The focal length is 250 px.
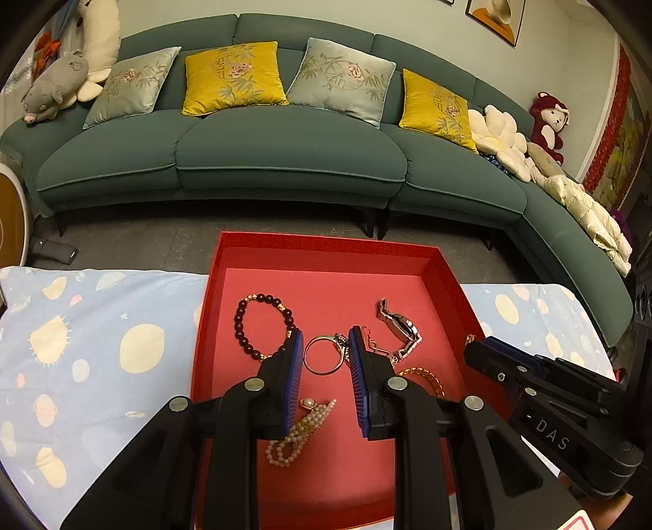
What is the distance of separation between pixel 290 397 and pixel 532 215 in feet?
4.098

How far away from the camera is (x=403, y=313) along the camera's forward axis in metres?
0.262

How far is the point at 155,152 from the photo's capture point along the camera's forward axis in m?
0.539

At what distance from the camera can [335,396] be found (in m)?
0.188

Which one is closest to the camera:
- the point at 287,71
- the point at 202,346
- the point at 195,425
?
the point at 195,425

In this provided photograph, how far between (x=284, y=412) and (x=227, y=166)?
684 millimetres

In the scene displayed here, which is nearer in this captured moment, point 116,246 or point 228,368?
point 228,368

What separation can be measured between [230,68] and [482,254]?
1433 millimetres

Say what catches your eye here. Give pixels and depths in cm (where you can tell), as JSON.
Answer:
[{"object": "watch", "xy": [401, 326], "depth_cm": 23.6}, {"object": "red tray", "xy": [206, 310], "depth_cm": 17.0}, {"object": "silver ring", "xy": [324, 355]}]

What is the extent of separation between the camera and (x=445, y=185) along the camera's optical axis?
75.8 centimetres

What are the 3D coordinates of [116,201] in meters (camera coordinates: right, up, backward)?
(-0.719, 0.247, -0.609)

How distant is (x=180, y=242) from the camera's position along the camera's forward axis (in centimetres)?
78.8

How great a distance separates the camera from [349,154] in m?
0.675

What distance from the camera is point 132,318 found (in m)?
0.188

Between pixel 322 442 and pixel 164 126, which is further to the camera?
pixel 164 126

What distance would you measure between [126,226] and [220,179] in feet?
1.786

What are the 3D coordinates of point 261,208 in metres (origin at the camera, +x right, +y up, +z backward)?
(-0.271, 0.272, -0.995)

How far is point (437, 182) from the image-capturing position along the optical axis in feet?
2.458
